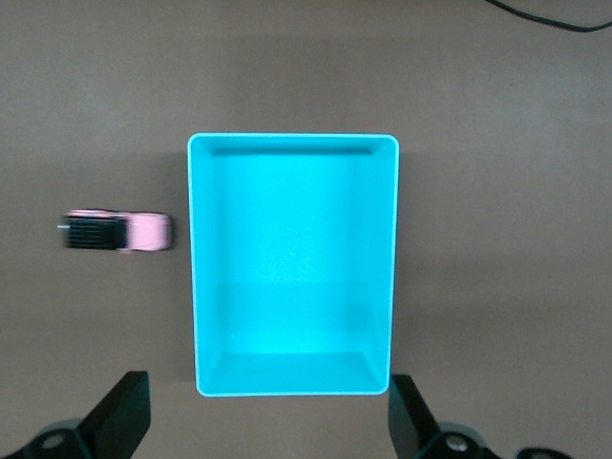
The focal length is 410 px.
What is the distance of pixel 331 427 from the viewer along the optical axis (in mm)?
620

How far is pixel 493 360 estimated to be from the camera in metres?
0.62

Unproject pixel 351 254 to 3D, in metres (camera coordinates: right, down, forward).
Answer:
(0.065, 0.036, 0.583)

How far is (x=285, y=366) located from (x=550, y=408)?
42.3 centimetres

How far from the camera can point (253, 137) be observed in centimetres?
45.9

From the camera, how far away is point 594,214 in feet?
1.94

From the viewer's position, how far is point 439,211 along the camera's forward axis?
0.58 meters

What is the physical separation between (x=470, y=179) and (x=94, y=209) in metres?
0.53

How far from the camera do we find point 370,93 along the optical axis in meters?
0.56

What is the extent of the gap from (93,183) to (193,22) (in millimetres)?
255

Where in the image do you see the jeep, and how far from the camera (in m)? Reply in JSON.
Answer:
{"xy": [119, 233], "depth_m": 0.520}

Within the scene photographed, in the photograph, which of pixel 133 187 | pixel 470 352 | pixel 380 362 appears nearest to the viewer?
pixel 380 362

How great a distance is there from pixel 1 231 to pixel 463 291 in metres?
0.67

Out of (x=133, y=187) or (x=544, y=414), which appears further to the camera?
(x=544, y=414)

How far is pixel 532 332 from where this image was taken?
2.010 feet

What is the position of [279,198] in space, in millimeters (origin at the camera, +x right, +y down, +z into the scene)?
(-38, -42, 568)

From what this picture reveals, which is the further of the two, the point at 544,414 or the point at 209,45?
the point at 544,414

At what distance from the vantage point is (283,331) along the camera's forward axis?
0.59 m
